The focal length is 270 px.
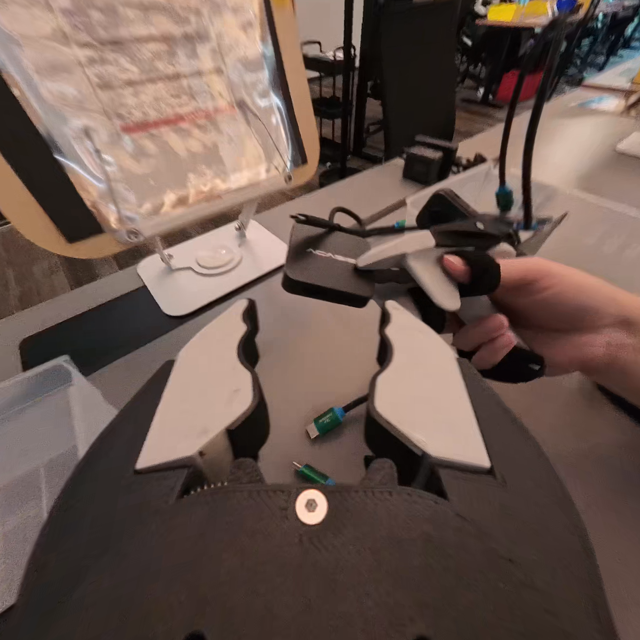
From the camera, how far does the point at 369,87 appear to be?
2.312 meters

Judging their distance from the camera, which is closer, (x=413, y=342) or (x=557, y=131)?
(x=413, y=342)

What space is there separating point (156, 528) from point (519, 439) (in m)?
0.079

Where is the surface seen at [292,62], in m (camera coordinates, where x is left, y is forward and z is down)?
(0.033, 0.318, -0.305)

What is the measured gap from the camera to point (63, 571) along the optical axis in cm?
4.6

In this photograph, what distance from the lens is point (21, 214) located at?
232 millimetres

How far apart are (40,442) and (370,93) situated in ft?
10.071

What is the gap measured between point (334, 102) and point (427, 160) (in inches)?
81.10

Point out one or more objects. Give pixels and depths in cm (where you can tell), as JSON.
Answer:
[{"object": "white stand", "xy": [211, 266], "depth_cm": 43.2}, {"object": "clear sleeve", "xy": [152, 114]}, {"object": "clear plastic bin", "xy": [38, 433]}, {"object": "black HDMI switch", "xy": [327, 268], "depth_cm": 17.7}]

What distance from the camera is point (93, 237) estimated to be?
261 mm

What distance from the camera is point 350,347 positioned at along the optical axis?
0.345m

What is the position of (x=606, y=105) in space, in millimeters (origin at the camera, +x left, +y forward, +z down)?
(-1151, 1079, -861)

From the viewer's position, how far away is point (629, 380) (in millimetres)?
180

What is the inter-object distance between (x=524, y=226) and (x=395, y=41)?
78.9cm

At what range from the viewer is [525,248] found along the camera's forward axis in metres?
0.345

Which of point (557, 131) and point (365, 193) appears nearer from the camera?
point (365, 193)

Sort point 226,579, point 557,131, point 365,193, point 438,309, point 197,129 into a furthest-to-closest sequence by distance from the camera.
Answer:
1. point 557,131
2. point 365,193
3. point 197,129
4. point 438,309
5. point 226,579

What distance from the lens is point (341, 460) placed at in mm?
262
